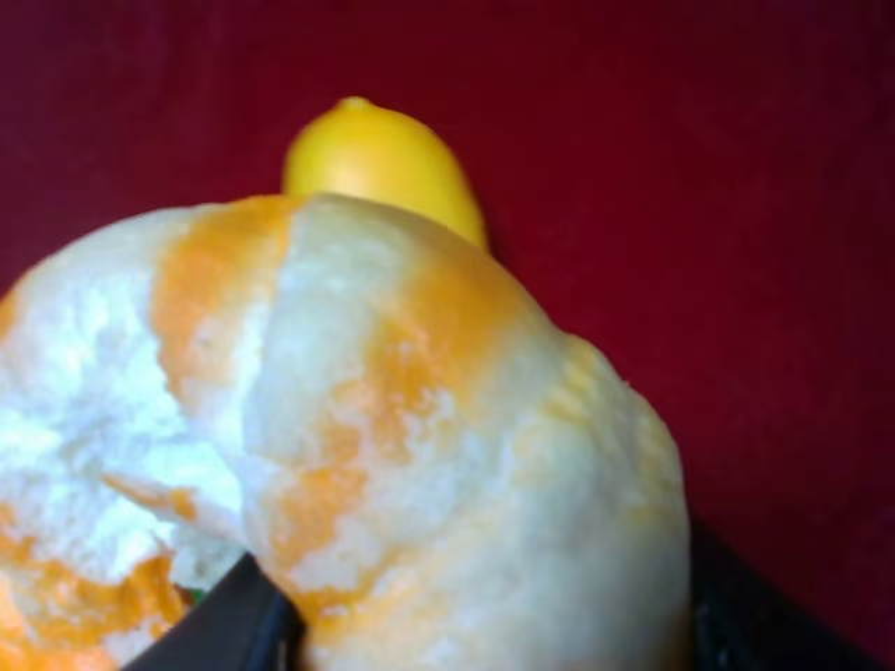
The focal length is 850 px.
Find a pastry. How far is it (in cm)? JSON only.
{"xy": [365, 448], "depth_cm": 8.0}
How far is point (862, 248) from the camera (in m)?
0.291
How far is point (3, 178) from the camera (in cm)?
27.2
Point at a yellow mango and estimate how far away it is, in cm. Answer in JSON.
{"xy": [381, 160], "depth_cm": 23.4}
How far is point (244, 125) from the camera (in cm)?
27.3
